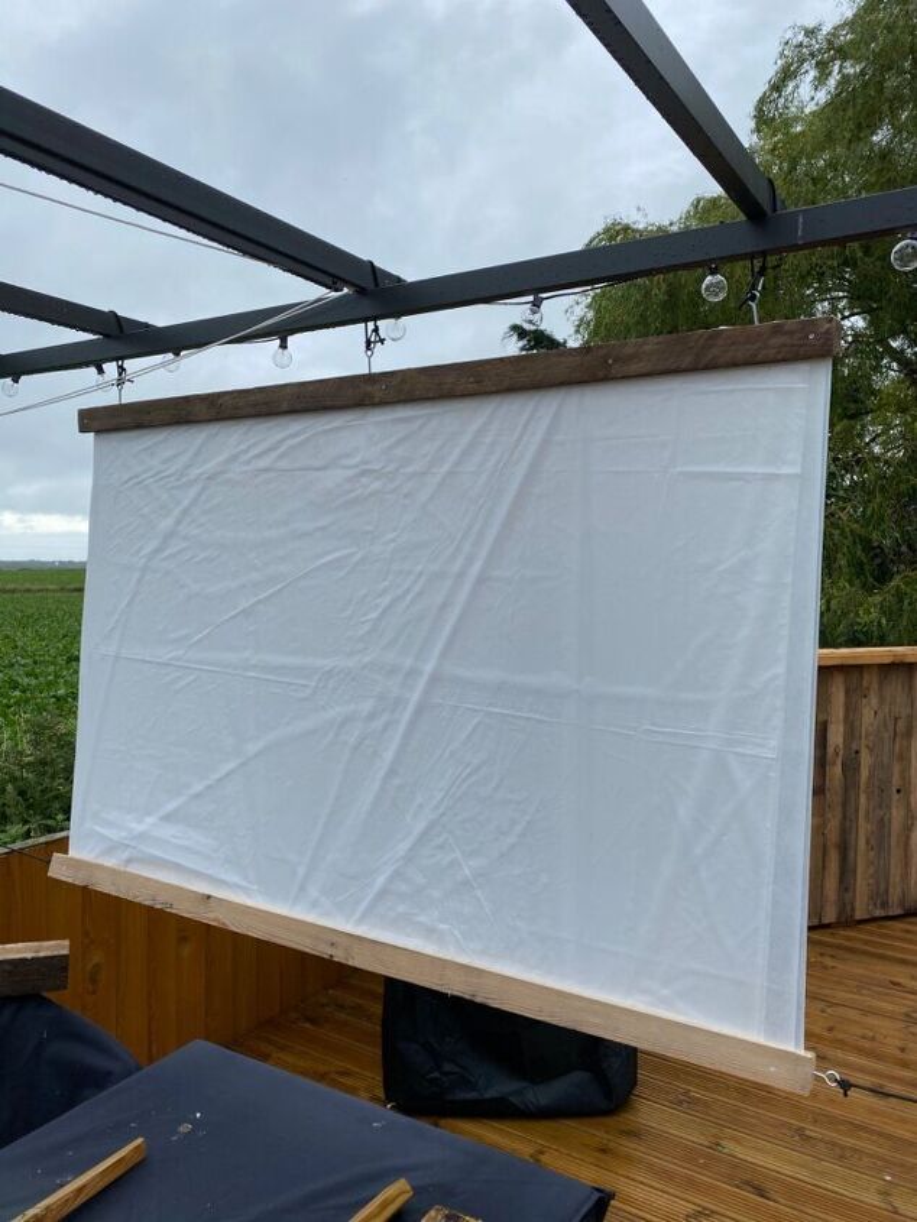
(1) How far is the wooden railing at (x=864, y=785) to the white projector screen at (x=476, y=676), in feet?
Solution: 9.7 feet
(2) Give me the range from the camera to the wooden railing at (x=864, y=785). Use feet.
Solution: 14.8 feet
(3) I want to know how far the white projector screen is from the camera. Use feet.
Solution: 6.9 feet
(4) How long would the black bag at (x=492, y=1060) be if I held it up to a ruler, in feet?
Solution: 2.3 feet
